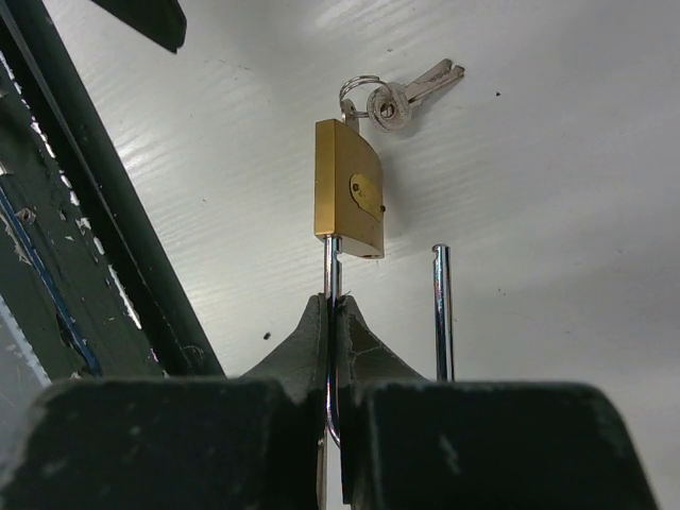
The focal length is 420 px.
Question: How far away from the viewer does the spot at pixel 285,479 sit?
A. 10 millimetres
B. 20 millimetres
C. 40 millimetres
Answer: C

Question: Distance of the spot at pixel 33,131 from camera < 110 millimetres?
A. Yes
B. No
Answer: B

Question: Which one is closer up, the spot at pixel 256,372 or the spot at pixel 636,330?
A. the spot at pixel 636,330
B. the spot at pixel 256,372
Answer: B

